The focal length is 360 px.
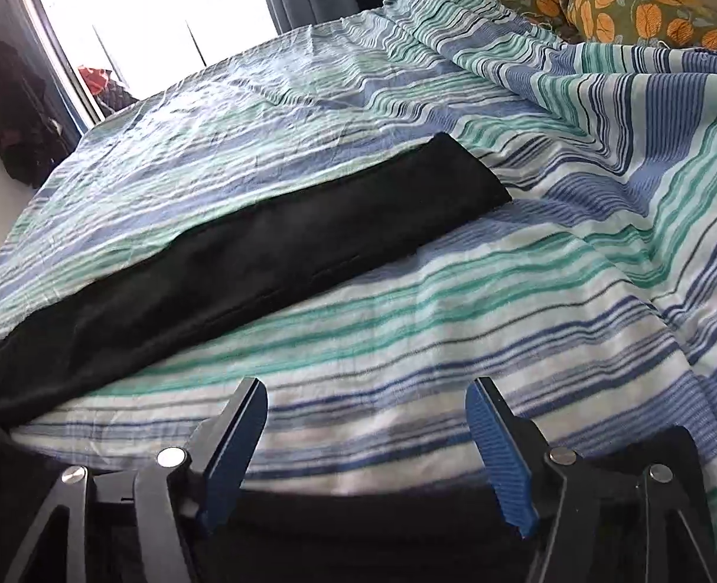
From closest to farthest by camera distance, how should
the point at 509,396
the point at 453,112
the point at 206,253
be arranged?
the point at 509,396 → the point at 206,253 → the point at 453,112

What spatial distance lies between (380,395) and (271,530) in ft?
0.33

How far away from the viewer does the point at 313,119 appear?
0.54 m

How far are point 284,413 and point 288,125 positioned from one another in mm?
496

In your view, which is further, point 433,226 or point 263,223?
point 263,223

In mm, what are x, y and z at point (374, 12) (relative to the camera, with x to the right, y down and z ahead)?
(51, -970, 990)

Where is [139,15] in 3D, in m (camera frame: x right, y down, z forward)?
(-1.706, -2.113, 1.783)

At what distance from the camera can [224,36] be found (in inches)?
75.21

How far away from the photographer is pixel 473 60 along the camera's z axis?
0.45 metres

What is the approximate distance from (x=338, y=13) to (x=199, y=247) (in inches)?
78.38

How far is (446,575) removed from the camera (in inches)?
4.88

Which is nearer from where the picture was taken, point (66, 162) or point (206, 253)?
point (206, 253)

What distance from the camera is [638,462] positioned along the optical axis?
120mm

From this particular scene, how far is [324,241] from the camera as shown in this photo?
315mm

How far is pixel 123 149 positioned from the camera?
0.86m

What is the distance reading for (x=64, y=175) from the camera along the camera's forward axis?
96.1cm

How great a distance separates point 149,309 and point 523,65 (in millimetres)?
525

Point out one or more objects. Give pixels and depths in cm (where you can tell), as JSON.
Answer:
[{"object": "dark garment", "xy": [17, 108]}, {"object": "pants", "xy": [241, 250], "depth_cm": 34.1}, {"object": "striped sheet", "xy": [478, 309], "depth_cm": 21.8}]
